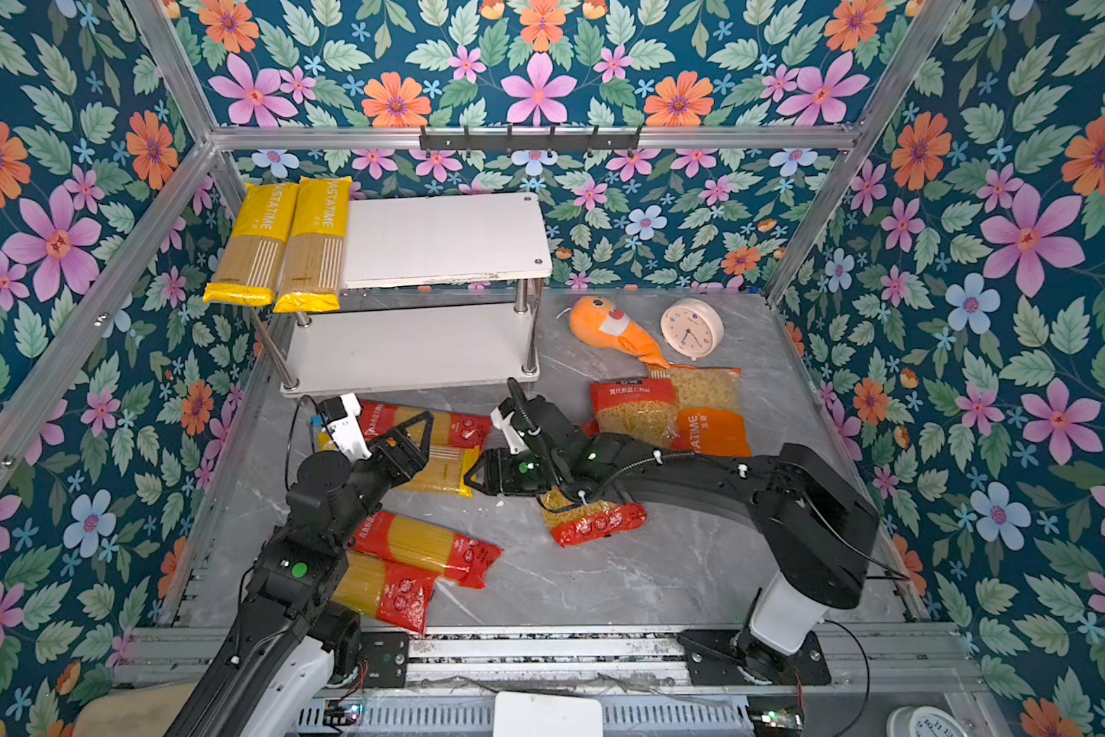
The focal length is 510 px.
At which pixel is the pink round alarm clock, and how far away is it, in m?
(694, 327), 1.057 m
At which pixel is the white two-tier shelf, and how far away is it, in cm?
(438, 293), 126.2 cm
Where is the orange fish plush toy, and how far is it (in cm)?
(593, 317), 106.6 cm
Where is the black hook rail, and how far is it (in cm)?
(467, 143), 93.5 cm
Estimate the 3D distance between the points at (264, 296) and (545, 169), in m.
0.581
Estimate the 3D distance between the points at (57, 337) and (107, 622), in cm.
42.1
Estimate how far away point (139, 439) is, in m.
0.813
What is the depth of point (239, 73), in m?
0.871
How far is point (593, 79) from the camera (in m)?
0.879
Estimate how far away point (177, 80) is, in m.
0.859
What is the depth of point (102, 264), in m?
0.732
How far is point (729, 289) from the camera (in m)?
1.260
